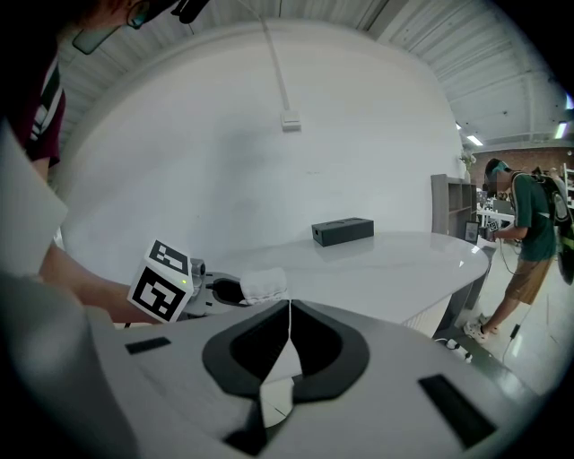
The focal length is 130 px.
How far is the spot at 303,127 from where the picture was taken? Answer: 0.554 m
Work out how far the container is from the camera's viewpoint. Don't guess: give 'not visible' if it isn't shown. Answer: 0.200 m
